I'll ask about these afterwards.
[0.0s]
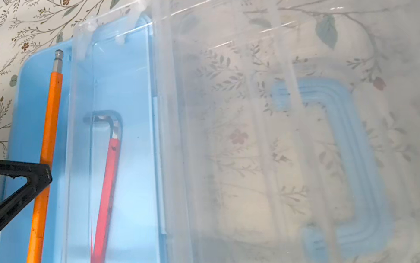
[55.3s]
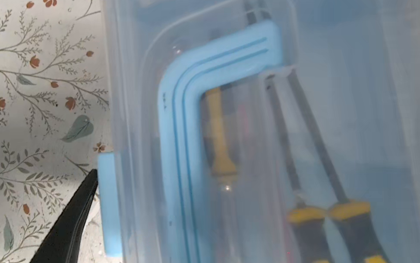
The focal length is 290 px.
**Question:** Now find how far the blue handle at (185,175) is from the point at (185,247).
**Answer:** 2.8 cm

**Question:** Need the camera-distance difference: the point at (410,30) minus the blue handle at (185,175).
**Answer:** 13.3 cm

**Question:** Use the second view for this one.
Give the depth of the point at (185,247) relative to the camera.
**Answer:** 12.4 cm

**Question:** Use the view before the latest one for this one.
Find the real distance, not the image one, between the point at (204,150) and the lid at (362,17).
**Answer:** 16.4 cm

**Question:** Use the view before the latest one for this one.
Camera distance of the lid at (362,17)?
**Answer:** 28.2 cm

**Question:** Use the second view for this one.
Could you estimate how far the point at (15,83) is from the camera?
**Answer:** 25.0 cm

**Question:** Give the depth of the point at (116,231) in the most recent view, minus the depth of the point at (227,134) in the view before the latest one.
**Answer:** -14.5 cm

